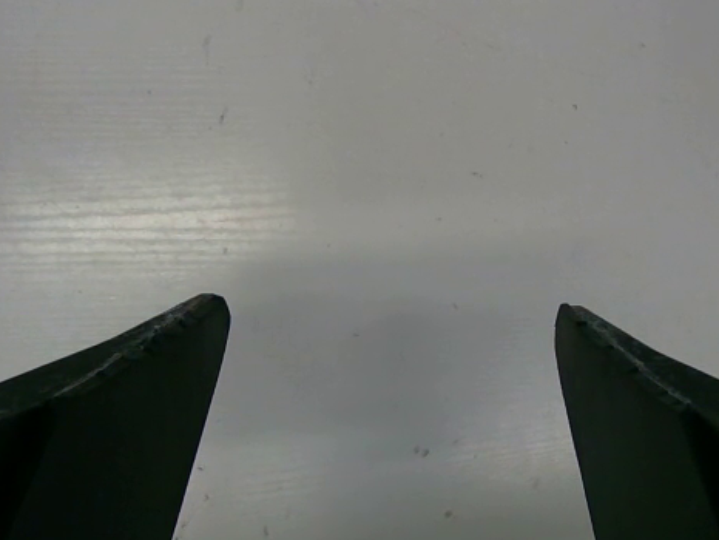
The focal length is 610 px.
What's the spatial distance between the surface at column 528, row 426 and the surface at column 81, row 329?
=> 24.7 cm
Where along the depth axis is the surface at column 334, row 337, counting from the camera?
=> 33.1 cm
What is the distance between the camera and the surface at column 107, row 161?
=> 30.9 cm
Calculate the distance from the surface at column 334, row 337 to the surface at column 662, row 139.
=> 23.9 cm
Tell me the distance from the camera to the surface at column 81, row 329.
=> 30.9 cm
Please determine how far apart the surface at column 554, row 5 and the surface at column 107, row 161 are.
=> 26.7 cm
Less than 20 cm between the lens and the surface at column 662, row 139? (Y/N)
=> N
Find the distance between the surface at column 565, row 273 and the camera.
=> 35.4 cm
